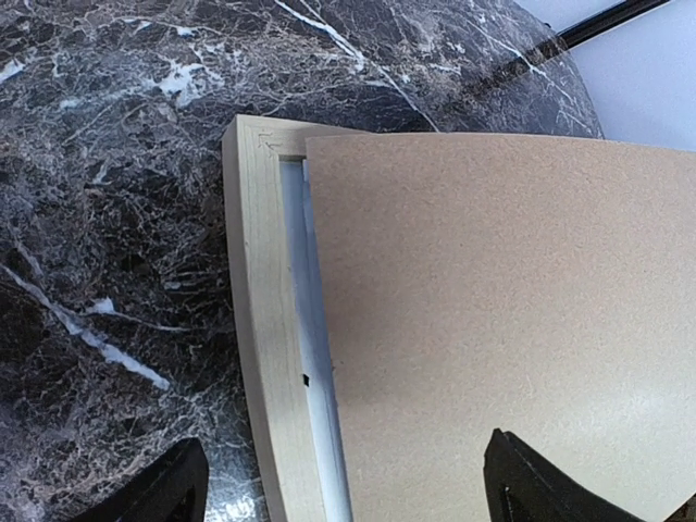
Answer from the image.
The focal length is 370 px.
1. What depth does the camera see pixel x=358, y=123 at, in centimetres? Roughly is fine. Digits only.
21
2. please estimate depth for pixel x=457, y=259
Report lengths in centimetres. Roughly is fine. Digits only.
16
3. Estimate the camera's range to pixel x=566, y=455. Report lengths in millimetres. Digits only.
154
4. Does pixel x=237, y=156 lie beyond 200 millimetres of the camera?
no
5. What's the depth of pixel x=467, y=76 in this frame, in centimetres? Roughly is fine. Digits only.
29
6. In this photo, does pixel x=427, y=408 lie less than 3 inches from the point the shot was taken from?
no
